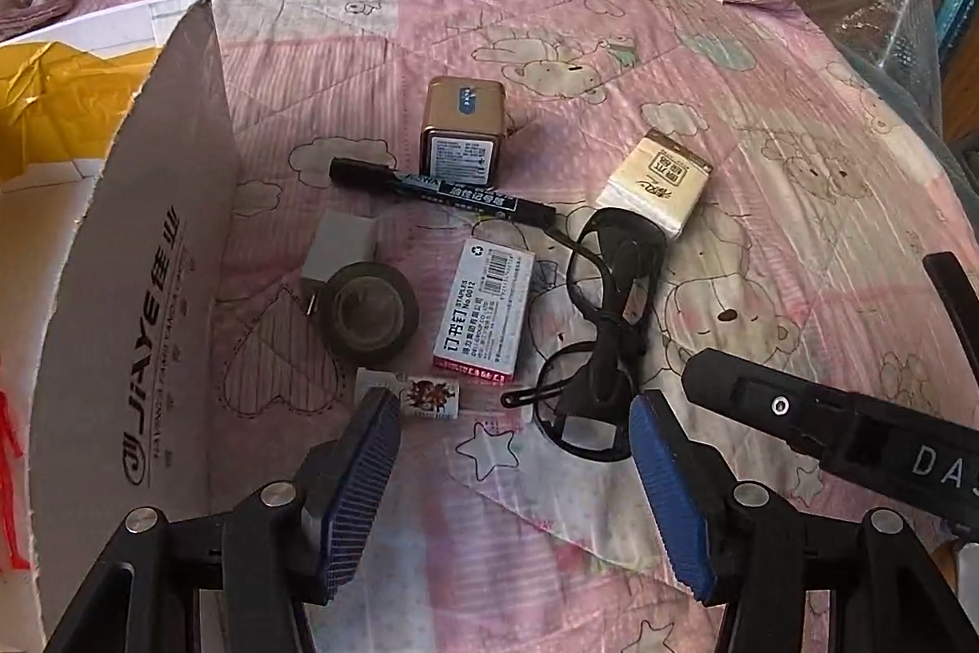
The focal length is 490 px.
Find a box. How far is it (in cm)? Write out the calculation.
Pixel: (481, 329)
Opposite edges: (447, 301), (523, 320)
Size in pixels = √((523 - 447)² + (320 - 301)²) = 78 px
Actual size ≈ 3.7 cm
Distance from the camera = focal length × actual size / size in pixels = 490 × 3.7 / 78 = 23.2 cm
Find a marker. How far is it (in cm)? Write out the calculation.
Pixel: (356, 174)
Opposite edges: (330, 168), (555, 216)
Size in pixels = √((555 - 330)² + (216 - 168)²) = 230 px
Actual size ≈ 13.5 cm
Distance from the camera = focal length × actual size / size in pixels = 490 × 13.5 / 230 = 28.8 cm
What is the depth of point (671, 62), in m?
0.440
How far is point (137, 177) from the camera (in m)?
0.129
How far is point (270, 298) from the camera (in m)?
0.228
